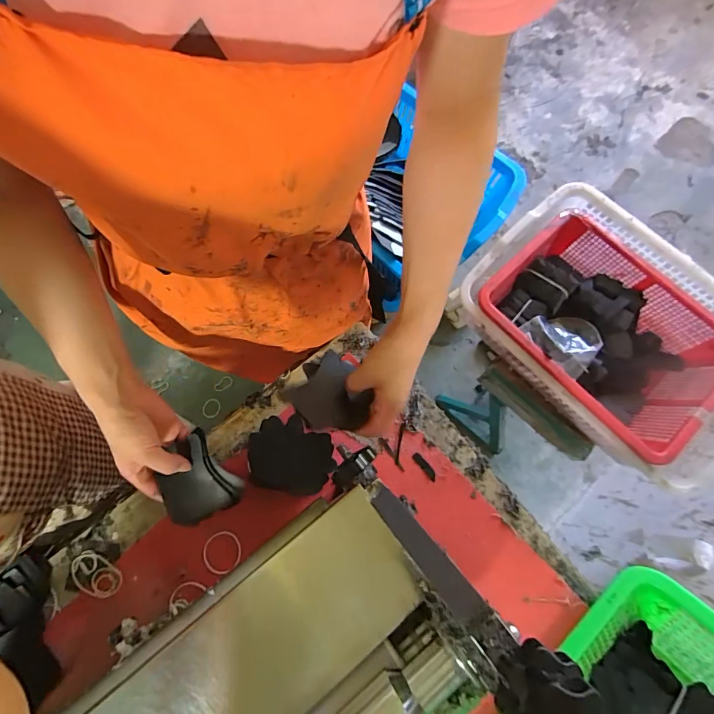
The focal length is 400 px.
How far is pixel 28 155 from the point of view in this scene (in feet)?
0.613

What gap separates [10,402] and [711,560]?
1066 millimetres

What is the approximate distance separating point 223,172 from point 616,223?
2.716ft

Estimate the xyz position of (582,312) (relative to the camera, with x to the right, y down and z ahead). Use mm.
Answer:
(404, -84, 768)

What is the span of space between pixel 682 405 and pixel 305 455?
0.638m

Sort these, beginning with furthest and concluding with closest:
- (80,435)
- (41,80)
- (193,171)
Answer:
1. (80,435)
2. (193,171)
3. (41,80)

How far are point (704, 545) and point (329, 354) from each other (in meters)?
0.794

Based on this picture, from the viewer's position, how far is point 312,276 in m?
0.421

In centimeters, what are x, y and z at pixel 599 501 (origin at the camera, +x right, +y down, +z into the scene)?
(63.2, 37.8, 114.7)

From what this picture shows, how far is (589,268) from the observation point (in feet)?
2.781

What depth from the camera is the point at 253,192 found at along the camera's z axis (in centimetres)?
22.2

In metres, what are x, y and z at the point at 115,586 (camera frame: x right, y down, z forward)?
(-0.292, 0.273, 0.472)

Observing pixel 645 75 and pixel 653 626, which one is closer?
pixel 653 626

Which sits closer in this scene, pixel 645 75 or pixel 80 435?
pixel 80 435

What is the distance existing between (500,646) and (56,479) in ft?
1.514

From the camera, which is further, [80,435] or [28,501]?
[80,435]

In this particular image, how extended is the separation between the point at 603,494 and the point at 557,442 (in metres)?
0.511

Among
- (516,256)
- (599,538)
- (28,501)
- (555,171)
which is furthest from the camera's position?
(555,171)

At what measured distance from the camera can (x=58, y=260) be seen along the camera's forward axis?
1.105 feet

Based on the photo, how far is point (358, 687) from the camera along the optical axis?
0.309 meters

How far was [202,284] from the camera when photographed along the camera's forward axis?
38.1cm

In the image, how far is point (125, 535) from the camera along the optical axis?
0.486 meters

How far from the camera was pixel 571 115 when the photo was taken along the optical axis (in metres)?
1.598
